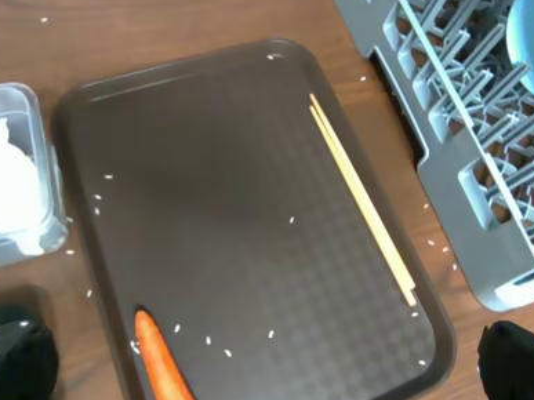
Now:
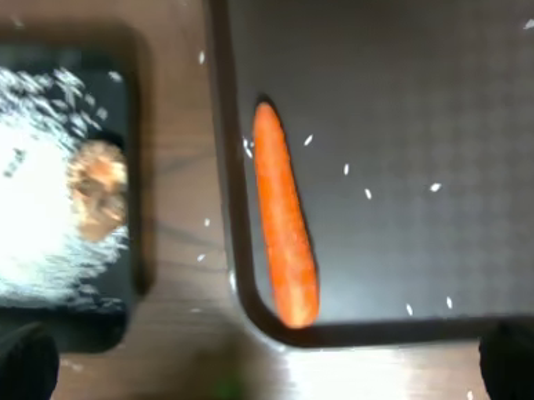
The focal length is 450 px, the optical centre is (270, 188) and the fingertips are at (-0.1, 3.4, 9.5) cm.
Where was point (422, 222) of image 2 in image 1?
[271, 361]
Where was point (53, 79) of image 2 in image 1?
out of view
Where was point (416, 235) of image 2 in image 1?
[269, 371]
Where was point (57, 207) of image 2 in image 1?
out of view
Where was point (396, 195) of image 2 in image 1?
[248, 348]
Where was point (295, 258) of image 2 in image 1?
out of view
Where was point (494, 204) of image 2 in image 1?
[312, 333]
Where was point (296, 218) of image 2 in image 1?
[181, 385]
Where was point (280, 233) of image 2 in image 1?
out of view
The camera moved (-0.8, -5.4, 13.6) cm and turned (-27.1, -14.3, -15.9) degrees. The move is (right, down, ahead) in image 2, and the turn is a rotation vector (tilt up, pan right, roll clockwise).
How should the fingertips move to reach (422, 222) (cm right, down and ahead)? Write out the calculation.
Match in image 1: (271, 361)
Lens distortion: small
Corrected for the turn = (271, 361) rotated by (27.1, 14.3, 15.9) degrees = (366, 153)
Parallax in y = 153 - 222 = -69 px
Pixels from centre = 153 - 188 = -35 px
Depth = (focal length · move down - pixels from centre · move ahead) / parallax = (450 · (-5.4) - (-35) · 13.6) / (-69) = (-2430 - (-476)) / (-69) = -1954 / (-69) = 28.3 cm
Right of the camera ≈ 9.7 cm
Down from the camera ≈ 2.2 cm
Offset = (right, down, depth) - fingertips = (9.7, 2.2, 28.3) - (-0.1, 3.4, 9.5) = (9.8, -1.2, 18.8) cm
If I closed now, would that point be between the fingertips? no
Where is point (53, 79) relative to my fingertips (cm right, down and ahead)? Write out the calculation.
Match in image 1: out of view, so can't triangulate
Depth ≈ 29.4 cm
Right of the camera = (x - centre x) · depth / focal length = (53 - 270) · 29.4 / 450 = -14.2 cm
Down from the camera = (y - centre y) · depth / focal length = (79 - 188) · 29.4 / 450 = -7.1 cm
Offset = (right, down, depth) - fingertips = (-14.2, -7.1, 29.4) - (-0.1, 3.4, 9.5) = (-14.1, -10.5, 19.9) cm
If I closed now, would that point be between the fingertips? no
